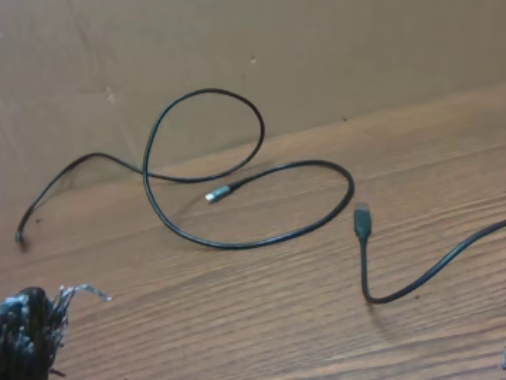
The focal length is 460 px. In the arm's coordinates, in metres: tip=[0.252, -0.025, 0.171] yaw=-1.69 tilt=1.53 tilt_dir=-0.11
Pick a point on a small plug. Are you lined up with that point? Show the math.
Small plug: pixel (360, 221)
Going straight down, the gripper lands: below the picture
Error right in the picture ≈ 0.021 m
Error up in the picture ≈ 0.272 m
Picture right, in the arm's axes = (cos(yaw), sin(yaw)) = (cos(-1.69), sin(-1.69)) = (-0.119, -0.993)
Picture up, in the arm's axes = (-sin(yaw), cos(yaw)) = (0.993, -0.119)
Move = error right * picture right + error up * picture up = 0.021 * (-0.119, -0.993) + 0.272 * (0.993, -0.119) = (0.268, -0.053) m
New position = tip + move = (0.252, -0.025) + (0.268, -0.053) = (0.520, -0.078) m
Distance to move = sqrt(0.268^2 + (-0.053)^2) = 0.273 m
Lined up (within 0.02 m)? 0.273 >= 0.02, so no
